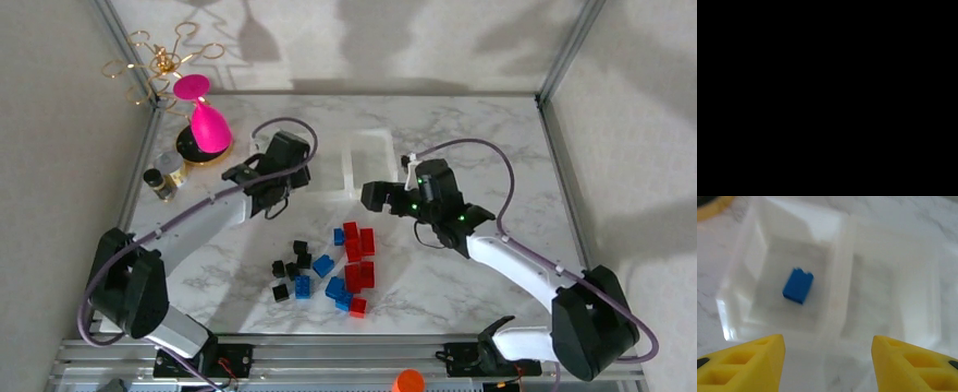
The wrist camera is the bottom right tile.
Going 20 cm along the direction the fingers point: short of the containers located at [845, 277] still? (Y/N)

N

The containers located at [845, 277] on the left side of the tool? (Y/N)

N

